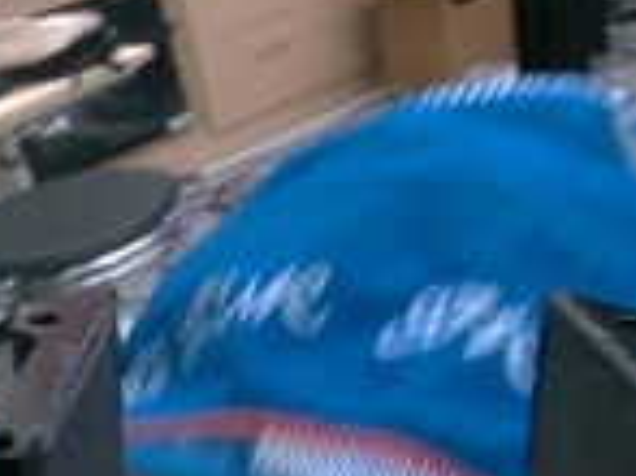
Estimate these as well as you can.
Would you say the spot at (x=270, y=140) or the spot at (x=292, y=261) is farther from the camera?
spot at (x=270, y=140)
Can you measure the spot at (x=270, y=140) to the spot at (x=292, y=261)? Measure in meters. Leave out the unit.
2.984
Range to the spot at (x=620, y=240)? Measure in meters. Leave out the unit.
0.170
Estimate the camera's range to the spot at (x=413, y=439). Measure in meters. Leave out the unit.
0.158
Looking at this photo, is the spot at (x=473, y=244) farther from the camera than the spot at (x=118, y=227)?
No.
